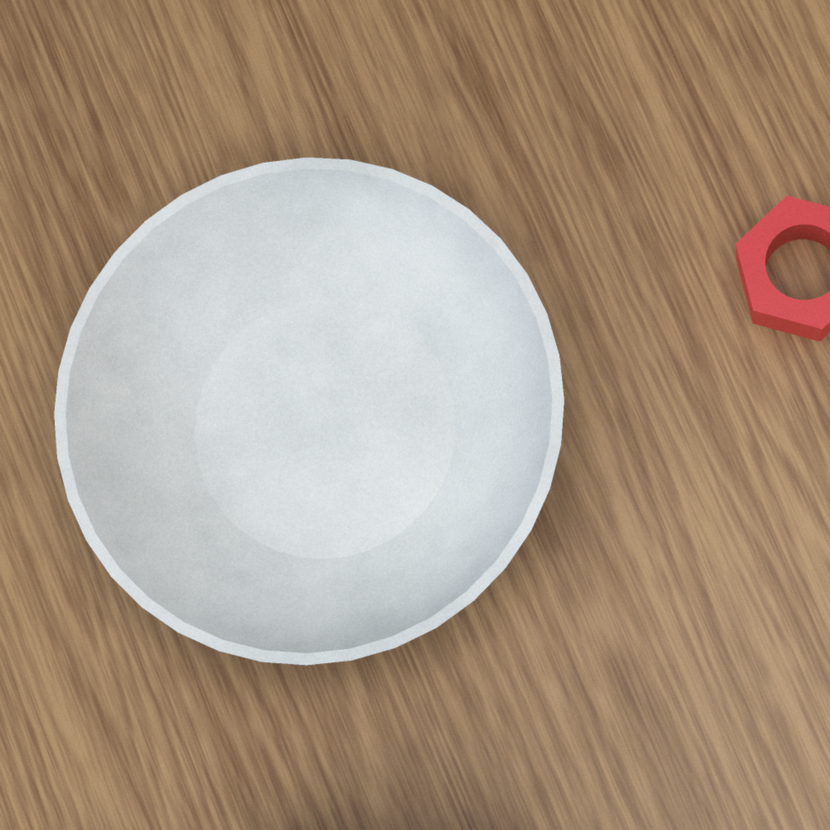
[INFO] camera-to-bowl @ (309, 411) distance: 73.4 cm
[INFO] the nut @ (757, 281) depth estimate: 71.3 cm
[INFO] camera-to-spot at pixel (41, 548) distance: 74.0 cm
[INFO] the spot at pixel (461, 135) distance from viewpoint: 74.7 cm
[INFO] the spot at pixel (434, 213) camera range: 71.1 cm
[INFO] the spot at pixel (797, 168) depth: 73.4 cm
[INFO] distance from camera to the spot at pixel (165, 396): 73.4 cm
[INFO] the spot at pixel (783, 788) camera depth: 70.7 cm
